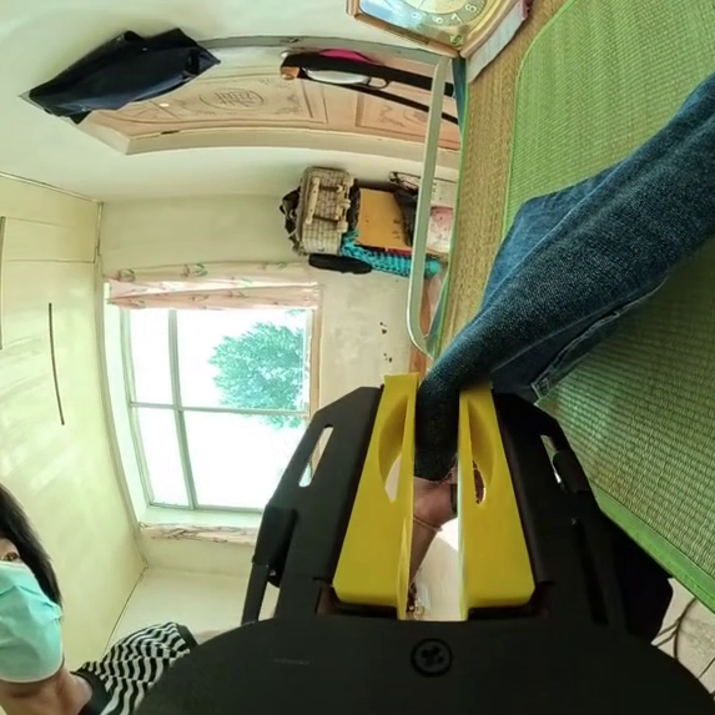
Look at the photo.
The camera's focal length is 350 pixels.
Relative to the camera, point 216,134 sits at a depth of 6 ft.
Of point 352,126 and point 162,231, the more remote from the camera is point 162,231.
Along the camera's viewing axis, point 281,325 is 11 ft out.
The nearer to the camera, of point 278,100 and point 297,200, is point 278,100.
The estimated depth of point 215,321 from the camera is 11 ft.
Point 215,321 and point 297,200 sit about 5 ft from each other.
The real-world distance between point 281,325 and point 216,134 is approximately 6 ft.
